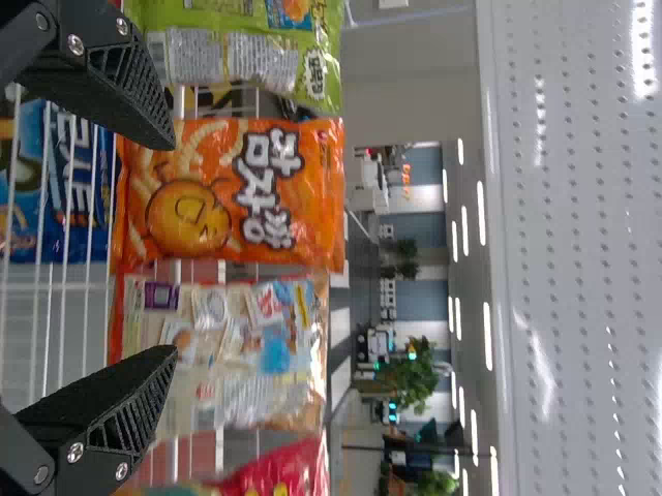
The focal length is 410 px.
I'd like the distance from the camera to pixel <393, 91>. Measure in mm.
1753
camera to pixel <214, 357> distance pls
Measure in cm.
34.3
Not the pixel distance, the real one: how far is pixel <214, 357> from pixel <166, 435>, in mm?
79
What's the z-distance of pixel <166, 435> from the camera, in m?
0.343
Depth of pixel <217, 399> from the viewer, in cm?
34.5
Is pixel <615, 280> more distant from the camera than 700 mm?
no
